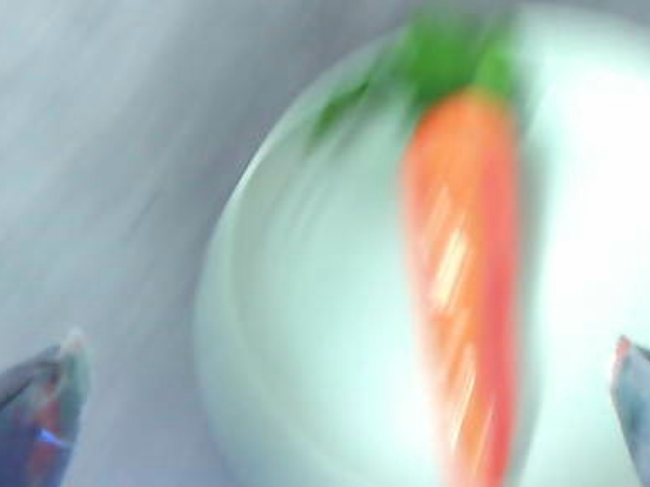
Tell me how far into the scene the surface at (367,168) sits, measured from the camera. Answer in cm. 30.6 centimeters
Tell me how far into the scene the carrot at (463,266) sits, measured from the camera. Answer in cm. 24.3 centimeters
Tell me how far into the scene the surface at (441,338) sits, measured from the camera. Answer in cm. 24.5 centimeters
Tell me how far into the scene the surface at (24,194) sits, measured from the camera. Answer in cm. 36.0 centimeters
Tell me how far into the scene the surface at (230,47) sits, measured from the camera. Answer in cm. 35.2 centimeters
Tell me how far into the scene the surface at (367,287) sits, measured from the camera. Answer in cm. 28.8 centimeters
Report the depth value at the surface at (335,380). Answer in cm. 28.0 centimeters
